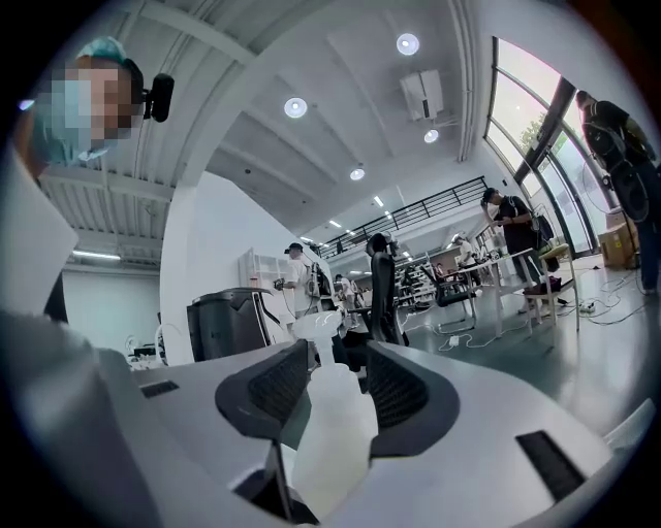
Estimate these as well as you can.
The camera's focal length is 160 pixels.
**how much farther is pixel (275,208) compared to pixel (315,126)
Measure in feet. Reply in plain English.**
10.0 ft more distance.

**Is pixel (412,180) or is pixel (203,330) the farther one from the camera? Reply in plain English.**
I'd go with pixel (412,180).

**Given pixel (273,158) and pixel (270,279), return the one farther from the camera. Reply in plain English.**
Looks like pixel (273,158).

